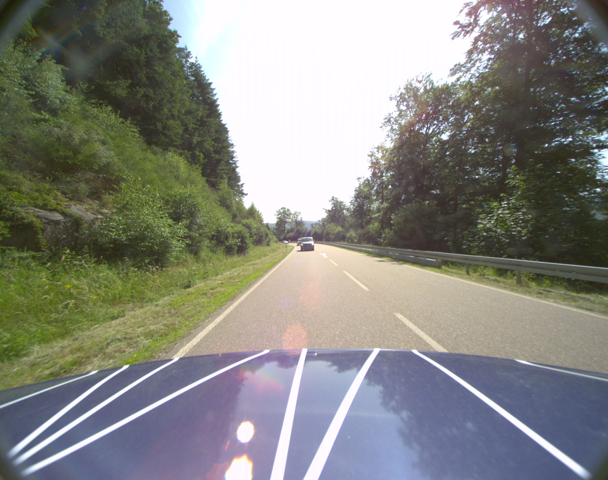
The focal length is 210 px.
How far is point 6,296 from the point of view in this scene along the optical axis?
4.42 meters

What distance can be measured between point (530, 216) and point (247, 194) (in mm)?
69088

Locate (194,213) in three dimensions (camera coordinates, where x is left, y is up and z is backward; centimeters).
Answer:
(634, 165, -1217)

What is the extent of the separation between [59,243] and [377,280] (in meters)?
10.6

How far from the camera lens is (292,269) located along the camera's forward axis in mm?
12255

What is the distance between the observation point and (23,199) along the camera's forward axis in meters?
6.29

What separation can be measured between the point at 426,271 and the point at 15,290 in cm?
1330

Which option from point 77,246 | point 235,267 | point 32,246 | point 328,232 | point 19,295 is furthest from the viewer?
point 328,232

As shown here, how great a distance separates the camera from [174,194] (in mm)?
11273

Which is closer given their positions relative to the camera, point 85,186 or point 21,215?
point 21,215

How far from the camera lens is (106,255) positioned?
7.32 m

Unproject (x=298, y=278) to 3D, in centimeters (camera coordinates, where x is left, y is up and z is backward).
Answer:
(28, -157, -924)

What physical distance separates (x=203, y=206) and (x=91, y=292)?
826 centimetres

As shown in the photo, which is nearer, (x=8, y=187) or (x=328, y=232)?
(x=8, y=187)

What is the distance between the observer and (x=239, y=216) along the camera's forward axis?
111 ft

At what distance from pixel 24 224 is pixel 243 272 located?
7472mm

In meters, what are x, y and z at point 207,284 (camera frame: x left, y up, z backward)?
(4.09, -1.75, -8.94)

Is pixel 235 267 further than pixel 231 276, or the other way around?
pixel 235 267

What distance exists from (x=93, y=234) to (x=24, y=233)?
1382mm

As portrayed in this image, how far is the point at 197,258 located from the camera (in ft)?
38.4

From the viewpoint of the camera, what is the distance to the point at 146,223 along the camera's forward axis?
7946mm

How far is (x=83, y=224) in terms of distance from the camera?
285 inches

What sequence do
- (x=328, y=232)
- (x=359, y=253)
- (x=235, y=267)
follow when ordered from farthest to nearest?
(x=328, y=232) > (x=359, y=253) > (x=235, y=267)
